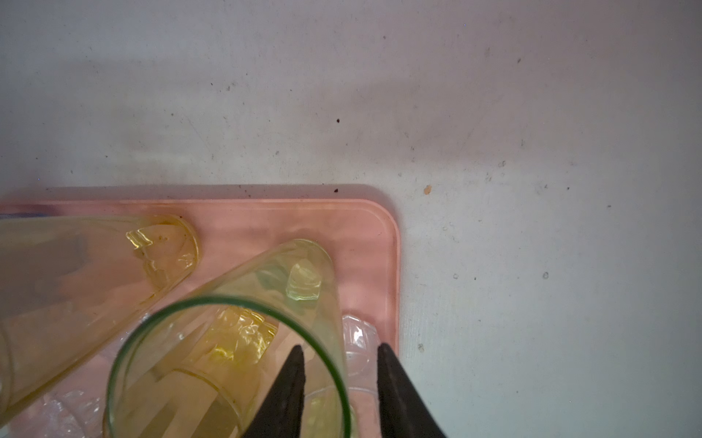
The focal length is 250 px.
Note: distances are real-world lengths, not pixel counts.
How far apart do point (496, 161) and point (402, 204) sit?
3.35 inches

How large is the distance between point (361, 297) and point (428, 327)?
6.9cm

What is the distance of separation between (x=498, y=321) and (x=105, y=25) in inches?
16.48

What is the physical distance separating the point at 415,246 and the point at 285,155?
0.448ft

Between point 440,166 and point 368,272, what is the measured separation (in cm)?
10.6

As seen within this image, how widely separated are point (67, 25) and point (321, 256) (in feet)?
0.923

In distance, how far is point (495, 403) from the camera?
9.30 inches

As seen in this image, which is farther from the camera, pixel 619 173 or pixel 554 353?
pixel 554 353

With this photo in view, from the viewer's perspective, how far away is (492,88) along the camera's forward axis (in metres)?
0.200

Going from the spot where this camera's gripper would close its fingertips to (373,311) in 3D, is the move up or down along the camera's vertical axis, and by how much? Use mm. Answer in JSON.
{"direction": "down", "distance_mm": 29}

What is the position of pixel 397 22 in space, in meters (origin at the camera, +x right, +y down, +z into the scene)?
(0.047, -0.147, 0.197)

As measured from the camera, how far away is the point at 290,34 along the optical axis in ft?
0.662

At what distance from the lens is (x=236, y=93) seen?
0.686 feet

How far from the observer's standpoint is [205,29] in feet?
0.669

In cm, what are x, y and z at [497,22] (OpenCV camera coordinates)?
(12.5, -14.5, 19.4)

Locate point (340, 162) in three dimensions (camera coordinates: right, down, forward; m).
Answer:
(0.001, -0.045, 0.212)

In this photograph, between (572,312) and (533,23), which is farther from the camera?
(572,312)

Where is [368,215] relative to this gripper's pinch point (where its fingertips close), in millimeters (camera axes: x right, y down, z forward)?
(24, -54, 118)

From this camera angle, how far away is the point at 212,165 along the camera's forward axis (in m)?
0.217

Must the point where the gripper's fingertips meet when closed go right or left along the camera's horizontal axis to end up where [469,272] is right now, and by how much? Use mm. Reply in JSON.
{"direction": "right", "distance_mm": 116}

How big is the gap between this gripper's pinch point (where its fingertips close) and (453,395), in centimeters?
21.0

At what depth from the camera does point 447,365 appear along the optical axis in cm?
23.3

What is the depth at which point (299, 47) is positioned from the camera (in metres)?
0.203

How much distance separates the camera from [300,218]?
0.216m
